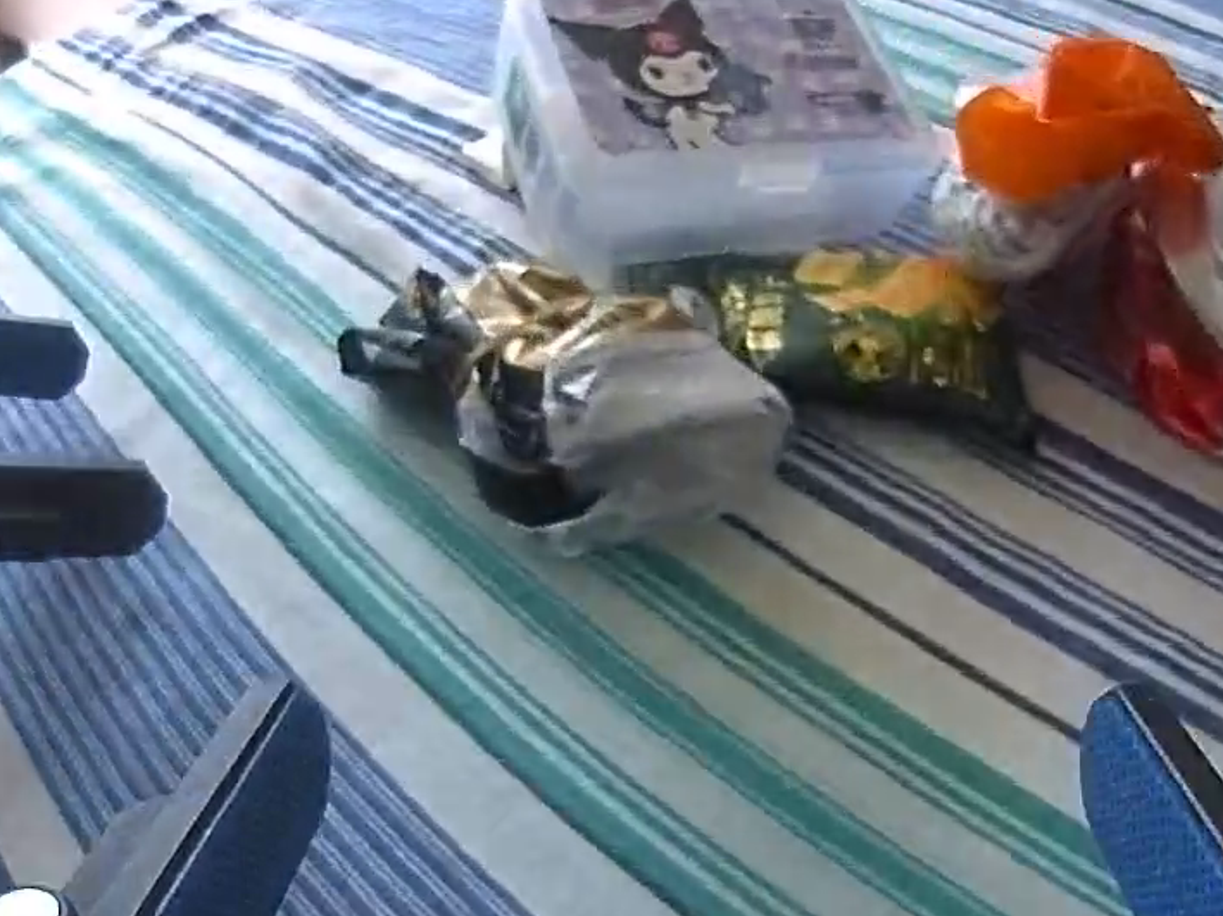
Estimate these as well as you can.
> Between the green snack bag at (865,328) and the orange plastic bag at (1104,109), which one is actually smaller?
the orange plastic bag
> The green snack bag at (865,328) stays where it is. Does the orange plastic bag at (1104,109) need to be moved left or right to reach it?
left
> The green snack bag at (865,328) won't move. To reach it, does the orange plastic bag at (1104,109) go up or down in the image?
down
